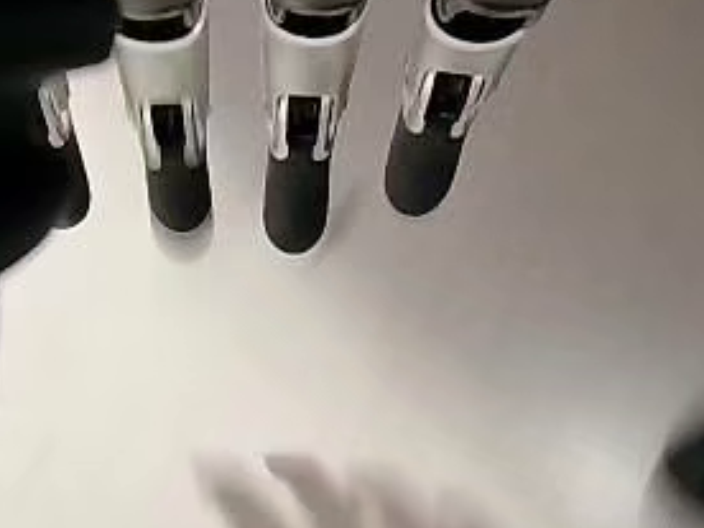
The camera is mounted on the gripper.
Operator: I'd like the distance from the camera to point (44, 24).
Robot: 2.2 inches
Operator: From the camera, how far is point (190, 67)?
Robot: 6.2 inches
Operator: which one is more distant point (47, 11) or point (404, 159)
Robot: point (404, 159)
